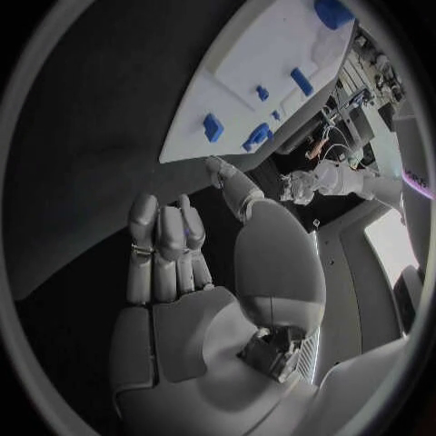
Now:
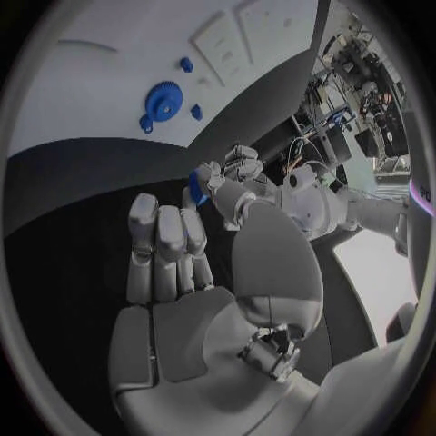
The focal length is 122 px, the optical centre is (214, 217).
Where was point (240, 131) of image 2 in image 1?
[283, 133]
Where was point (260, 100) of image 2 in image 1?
[300, 113]
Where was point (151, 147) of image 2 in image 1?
[237, 157]
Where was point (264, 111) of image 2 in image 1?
[301, 117]
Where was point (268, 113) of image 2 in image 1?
[303, 117]
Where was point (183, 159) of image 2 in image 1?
[246, 160]
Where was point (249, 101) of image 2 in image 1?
[294, 116]
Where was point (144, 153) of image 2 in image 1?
[232, 161]
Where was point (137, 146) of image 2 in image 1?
[231, 157]
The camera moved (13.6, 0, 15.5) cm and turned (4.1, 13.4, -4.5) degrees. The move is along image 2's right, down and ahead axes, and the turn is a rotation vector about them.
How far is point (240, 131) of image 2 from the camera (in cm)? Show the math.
Match in image 1: (283, 133)
Lens distortion: too large to triangulate
Estimated depth ≈ 41.8 cm
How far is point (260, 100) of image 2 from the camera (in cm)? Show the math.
Match in image 1: (300, 113)
Lens distortion: too large to triangulate
Estimated depth ≈ 28.0 cm
